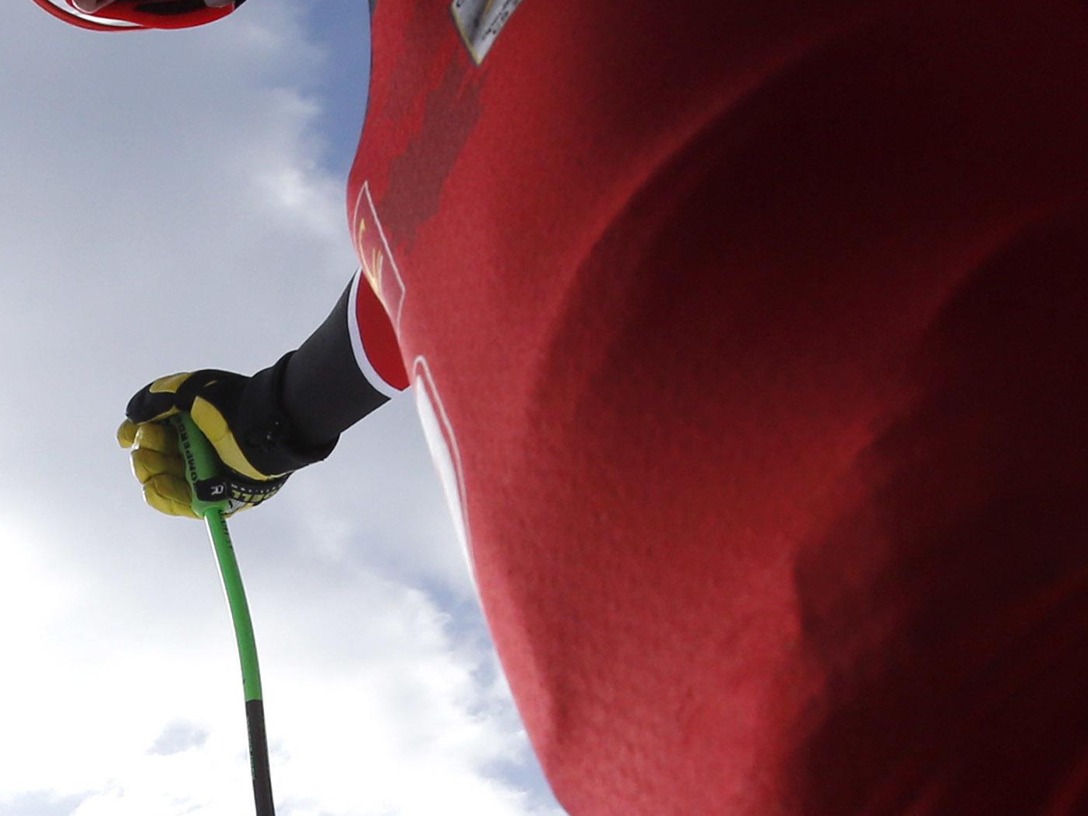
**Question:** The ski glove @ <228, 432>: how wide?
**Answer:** 0.12 meters

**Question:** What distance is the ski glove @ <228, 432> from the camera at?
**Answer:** 1.44 meters

